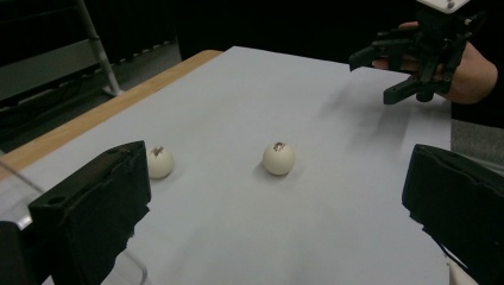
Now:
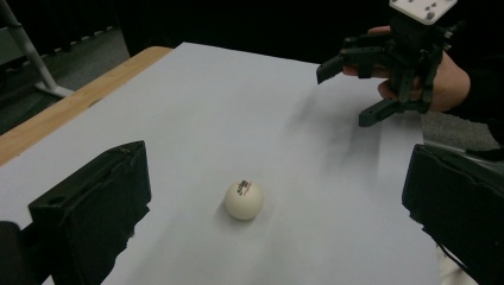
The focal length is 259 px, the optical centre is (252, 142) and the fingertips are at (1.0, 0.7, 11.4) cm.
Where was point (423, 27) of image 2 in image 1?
[445, 17]
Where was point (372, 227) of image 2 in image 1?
[390, 191]
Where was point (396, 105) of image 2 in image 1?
[418, 85]
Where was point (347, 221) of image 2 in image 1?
[368, 185]
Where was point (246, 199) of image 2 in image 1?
[281, 154]
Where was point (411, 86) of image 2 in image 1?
[434, 70]
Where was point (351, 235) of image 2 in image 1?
[370, 196]
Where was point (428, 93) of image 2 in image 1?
[448, 74]
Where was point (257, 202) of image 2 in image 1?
[289, 159]
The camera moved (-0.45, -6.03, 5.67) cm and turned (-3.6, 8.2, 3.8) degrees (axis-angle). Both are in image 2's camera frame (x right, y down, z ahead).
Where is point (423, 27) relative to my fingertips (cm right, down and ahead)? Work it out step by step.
In image 1: (445, 17)
Lens distortion: small
With the camera's turn undone = (445, 17) rotated by (3.6, -8.2, -3.8) degrees = (389, -2)
Disparity in x = 389 - 423 = -34 px
Pixels from centre = 389 - 252 = 137 px
Depth = (focal length * move right - pixels from centre * move ahead) / disparity = (259 * (-0.45) - 137 * 5.67) / (-34) = (-116.55 - 776.79) / (-34) = -893.34 / (-34) = 26.3 cm
Right of the camera: about 17.6 cm
Down from the camera: about -11.8 cm
Offset = (right, down, depth) - fingertips = (17.6, -11.8, 26.3) - (1.0, 0.7, 11.4) = (16.6, -12.5, 14.9) cm
If I closed now, would that point be between the fingertips? no
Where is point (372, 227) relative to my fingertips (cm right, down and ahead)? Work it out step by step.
In image 1: (390, 191)
Lens distortion: small
With the camera's turn undone = (390, 191) rotated by (3.6, -8.2, -3.8) degrees = (347, 164)
Disparity in y = 164 - 227 = -63 px
Pixels from centre = 164 - 142 = 22 px
Depth = (focal length * move down - pixels from centre * move ahead) / disparity = (259 * (-6.03) - 22 * 5.67) / (-63) = (-1561.77 - 124.74) / (-63) = -1686.51 / (-63) = 26.8 cm
Right of the camera = (x - centre x) * depth / focal length = (372 - 252) * 26.8 / 259 = 12.4 cm
Down from the camera = (y - centre y) * depth / focal length = (227 - 142) * 26.8 / 259 = 8.8 cm
Offset = (right, down, depth) - fingertips = (12.4, 8.8, 26.8) - (1.0, 0.7, 11.4) = (11.4, 8.1, 15.4) cm
If I closed now, would that point be between the fingertips? no
